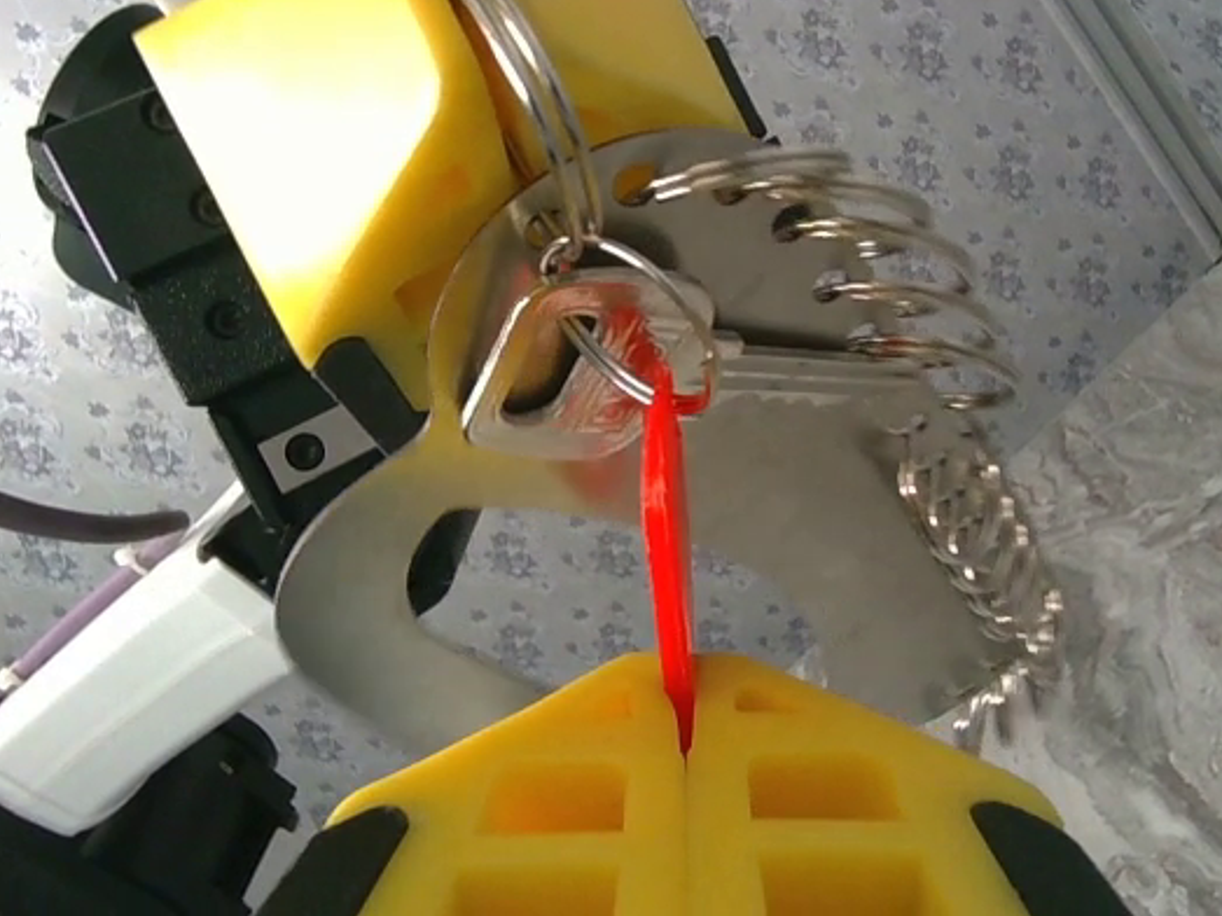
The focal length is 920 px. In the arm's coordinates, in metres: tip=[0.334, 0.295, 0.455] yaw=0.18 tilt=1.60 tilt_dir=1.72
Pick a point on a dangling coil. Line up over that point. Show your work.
Dangling coil: at (809, 181)
Going straight down, the gripper lands at: (686, 704)
Gap right in the picture ≈ 0.041 m
Gap up in the picture ≈ 0.004 m
Picture right, in the arm's axes = (cos(yaw), sin(yaw)) = (cos(0.18), sin(0.18)) = (0.984, 0.179)
Picture up, in the arm's axes = (-sin(yaw), cos(yaw)) = (-0.179, 0.984)
Move = gap right × picture right + gap up × picture up = 0.041 × (0.984, 0.179) + 0.004 × (-0.179, 0.984) = (0.040, 0.011) m
Goal = tip + move = (0.334, 0.295) + (0.040, 0.011) = (0.374, 0.306) m
Length of the move = √(0.040² + 0.011²) = 0.041 m
Lined up before moving (within 0.02 m)? 0.041 ≥ 0.02, so no
